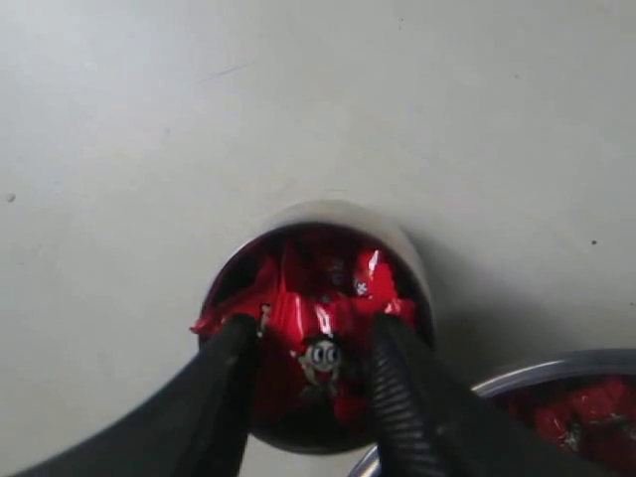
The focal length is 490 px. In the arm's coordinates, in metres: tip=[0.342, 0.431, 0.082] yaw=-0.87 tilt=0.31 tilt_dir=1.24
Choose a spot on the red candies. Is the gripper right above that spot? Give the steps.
Red candies: at (318, 359)
Going straight down, the gripper lands at: (318, 337)
Error right in the image ≈ 0.000 m
Error up in the image ≈ -0.006 m
Image right, in the arm's axes = (cos(yaw), sin(yaw)) = (cos(-0.87), sin(-0.87)) = (0.645, -0.764)
Image up, in the arm's axes = (-sin(yaw), cos(yaw)) = (0.764, 0.645)
Move = error right × image right + error up × image up = 0.000 × (0.645, -0.764) + (-0.006) × (0.764, 0.645) = (-0.005, -0.004) m
New position = tip + move = (0.342, 0.431) + (-0.005, -0.004) = (0.337, 0.427) m
Distance to move = √((-0.005)² + (-0.004)²) = 0.006 m
Lined up (within 0.02 m)? 0.006 < 0.02, so yes
